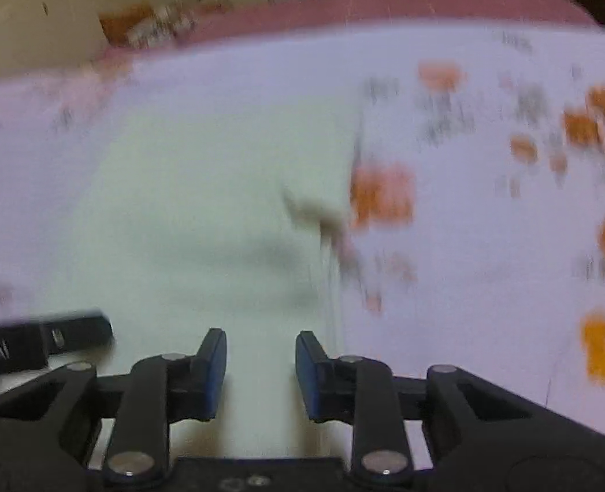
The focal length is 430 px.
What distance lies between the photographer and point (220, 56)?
50.6cm

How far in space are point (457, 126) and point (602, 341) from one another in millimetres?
199

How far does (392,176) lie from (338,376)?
20.7 cm

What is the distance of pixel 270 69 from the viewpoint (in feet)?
1.480

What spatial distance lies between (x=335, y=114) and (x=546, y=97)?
7.77 inches

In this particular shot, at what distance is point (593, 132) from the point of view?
0.914 ft

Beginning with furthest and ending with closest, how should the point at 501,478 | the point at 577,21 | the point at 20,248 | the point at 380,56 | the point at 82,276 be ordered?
the point at 577,21 > the point at 380,56 > the point at 20,248 > the point at 82,276 > the point at 501,478

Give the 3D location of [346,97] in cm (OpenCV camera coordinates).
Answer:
(4.2, -13.4, 37.5)

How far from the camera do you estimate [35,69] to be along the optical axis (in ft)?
3.911

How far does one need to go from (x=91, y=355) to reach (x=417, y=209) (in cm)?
21.5

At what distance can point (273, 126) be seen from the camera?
1.199 ft

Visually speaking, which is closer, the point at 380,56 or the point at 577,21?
the point at 380,56

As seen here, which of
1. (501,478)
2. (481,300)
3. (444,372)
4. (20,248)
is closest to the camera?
(501,478)

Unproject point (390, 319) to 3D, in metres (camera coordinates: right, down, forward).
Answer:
(0.045, 0.037, 0.212)

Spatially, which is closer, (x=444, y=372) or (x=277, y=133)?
(x=444, y=372)

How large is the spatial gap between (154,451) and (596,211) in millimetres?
271

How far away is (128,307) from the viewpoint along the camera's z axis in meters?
0.252

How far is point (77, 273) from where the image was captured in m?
0.278

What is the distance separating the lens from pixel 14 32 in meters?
1.071

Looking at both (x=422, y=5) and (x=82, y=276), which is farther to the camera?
(x=422, y=5)

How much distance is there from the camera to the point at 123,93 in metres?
0.467

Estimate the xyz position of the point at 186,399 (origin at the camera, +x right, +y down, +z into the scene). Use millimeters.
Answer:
(-26, 36, 92)

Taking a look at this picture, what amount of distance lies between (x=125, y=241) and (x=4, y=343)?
13.5 centimetres
